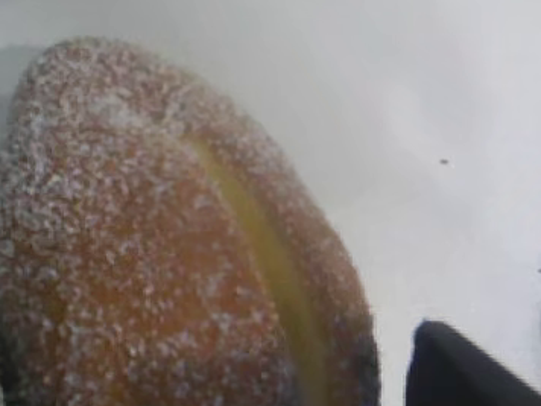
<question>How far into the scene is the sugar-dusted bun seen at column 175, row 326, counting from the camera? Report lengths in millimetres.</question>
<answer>99 millimeters or so.</answer>
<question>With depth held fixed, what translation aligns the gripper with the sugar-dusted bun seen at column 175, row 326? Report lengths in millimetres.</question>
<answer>4 millimeters to the left and 19 millimeters up.</answer>
